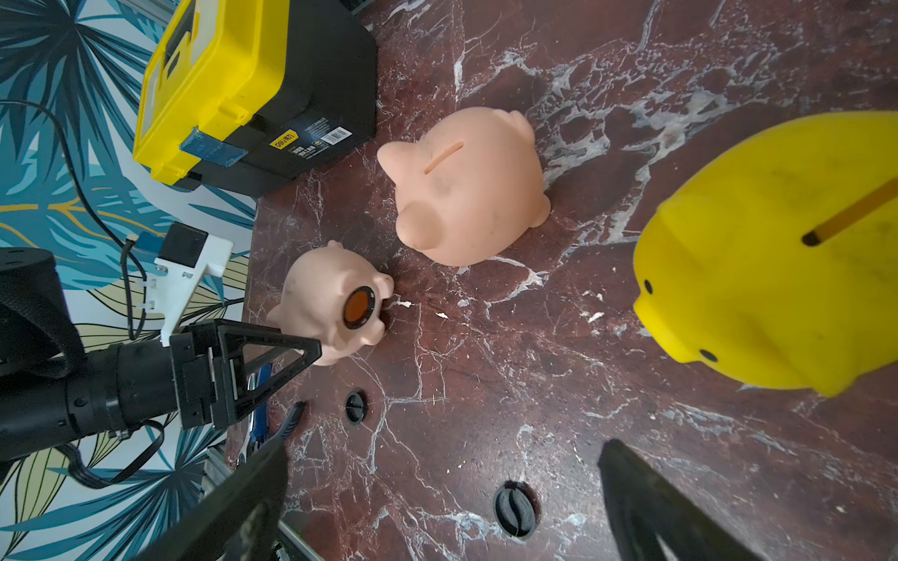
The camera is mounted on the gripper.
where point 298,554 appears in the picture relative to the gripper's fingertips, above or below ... below
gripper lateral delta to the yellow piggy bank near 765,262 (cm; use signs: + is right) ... 11.8
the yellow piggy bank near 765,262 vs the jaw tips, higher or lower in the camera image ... higher
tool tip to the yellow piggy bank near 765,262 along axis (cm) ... 4.4
